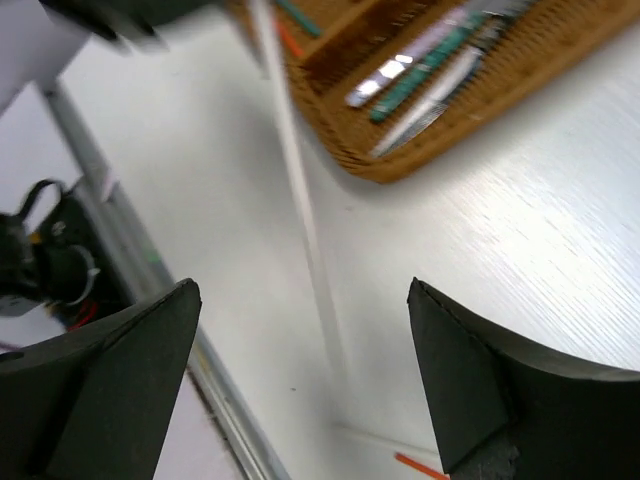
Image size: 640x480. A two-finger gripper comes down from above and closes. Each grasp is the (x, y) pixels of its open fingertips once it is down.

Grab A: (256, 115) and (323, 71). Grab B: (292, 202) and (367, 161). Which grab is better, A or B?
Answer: A

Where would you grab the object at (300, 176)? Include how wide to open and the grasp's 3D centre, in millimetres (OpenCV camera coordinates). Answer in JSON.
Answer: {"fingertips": [[263, 72], [299, 113]], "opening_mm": 47, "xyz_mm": [-28, -110, 281]}

